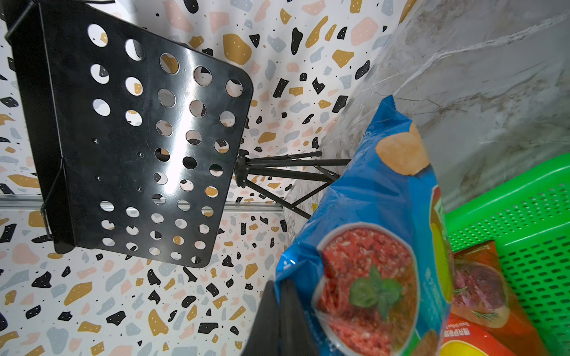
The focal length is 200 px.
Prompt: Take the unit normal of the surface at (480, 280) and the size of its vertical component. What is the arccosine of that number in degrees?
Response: 33

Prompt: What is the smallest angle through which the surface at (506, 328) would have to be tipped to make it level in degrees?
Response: 48

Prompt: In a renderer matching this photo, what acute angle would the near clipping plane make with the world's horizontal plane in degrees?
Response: 65

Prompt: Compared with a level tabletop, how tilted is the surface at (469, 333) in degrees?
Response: 11

